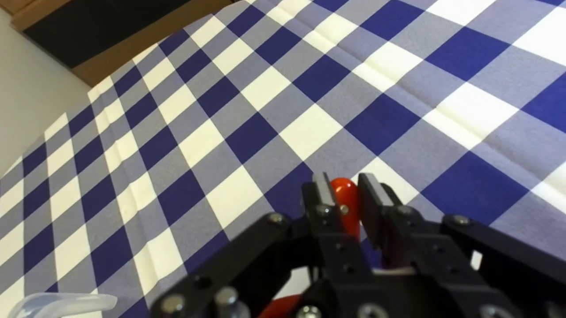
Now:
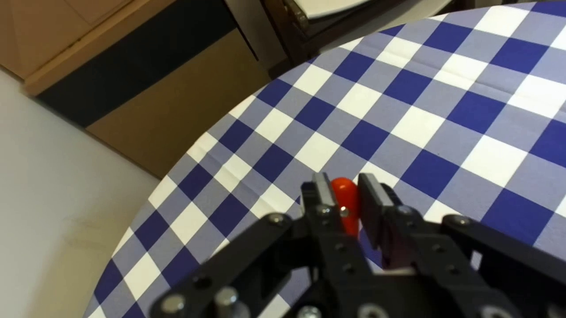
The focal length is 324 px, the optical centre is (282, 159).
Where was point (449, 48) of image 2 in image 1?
[332, 8]
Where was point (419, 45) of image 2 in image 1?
[308, 2]
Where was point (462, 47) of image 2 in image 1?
[345, 6]
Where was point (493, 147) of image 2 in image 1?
[316, 118]
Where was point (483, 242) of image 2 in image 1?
on the gripper
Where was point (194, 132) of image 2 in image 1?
hidden
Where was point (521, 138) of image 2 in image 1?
[344, 112]
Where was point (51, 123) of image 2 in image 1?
[36, 59]
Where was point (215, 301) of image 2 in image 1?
on the gripper
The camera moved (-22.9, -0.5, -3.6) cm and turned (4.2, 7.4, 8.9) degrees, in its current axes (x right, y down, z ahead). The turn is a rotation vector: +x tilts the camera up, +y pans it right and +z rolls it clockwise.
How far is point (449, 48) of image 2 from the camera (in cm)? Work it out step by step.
Same point in image 1: (332, 8)
Lens distortion: small
Corrected for the turn = (332, 8) rotated by (-4.2, -7.4, -8.9) degrees = (268, 34)
Parallax in x = 268 - 449 = -181 px
Pixels from centre = 268 - 282 = -14 px
Depth = (focal length * move right - pixels from centre * move ahead) / parallax = (324 * (-22.9) - (-14) * (-3.6)) / (-181) = (-7419.6 - 50.4) / (-181) = -7470 / (-181) = 41.3 cm
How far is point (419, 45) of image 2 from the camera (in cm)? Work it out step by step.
Same point in image 1: (308, 2)
Lens distortion: small
Corrected for the turn = (308, 2) rotated by (-4.2, -7.4, -8.9) degrees = (244, 31)
Parallax in x = 244 - 419 = -175 px
Pixels from centre = 244 - 282 = -38 px
Depth = (focal length * move right - pixels from centre * move ahead) / parallax = (324 * (-22.9) - (-38) * (-3.6)) / (-175) = (-7419.6 - 136.8) / (-175) = -7556.4 / (-175) = 43.2 cm
